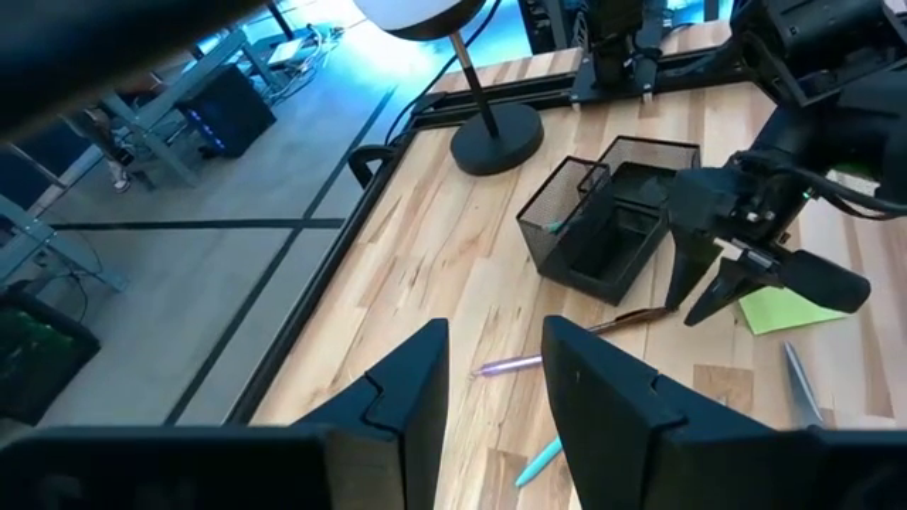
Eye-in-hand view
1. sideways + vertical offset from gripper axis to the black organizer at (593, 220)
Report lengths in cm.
To center the black organizer at (593, 220) on the tool axis, the gripper moves 14.5 centimeters right and 8.3 centimeters down.
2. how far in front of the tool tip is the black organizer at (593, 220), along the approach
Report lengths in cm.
The black organizer at (593, 220): 41.8 centimeters.
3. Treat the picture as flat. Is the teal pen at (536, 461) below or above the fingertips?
In the picture, the teal pen at (536, 461) is below the fingertips.
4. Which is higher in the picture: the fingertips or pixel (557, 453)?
The fingertips are higher in the picture.
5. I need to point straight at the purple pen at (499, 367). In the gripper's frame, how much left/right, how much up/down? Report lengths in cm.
The sideways and vertical offset from the gripper's axis to the purple pen at (499, 367) is 3.4 centimeters right and 22.0 centimeters down.
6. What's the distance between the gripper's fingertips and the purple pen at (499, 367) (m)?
The fingertips are 0.394 meters from the purple pen at (499, 367).
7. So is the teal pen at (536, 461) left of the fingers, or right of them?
I'm going with right.
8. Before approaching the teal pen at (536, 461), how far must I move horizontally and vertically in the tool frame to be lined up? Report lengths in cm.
In the tool frame, pointing the fingers straight at the teal pen at (536, 461) calls for a shift of 6.1 centimeters right and 25.7 centimeters down.
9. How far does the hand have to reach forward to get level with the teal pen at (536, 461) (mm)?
230 millimeters more.
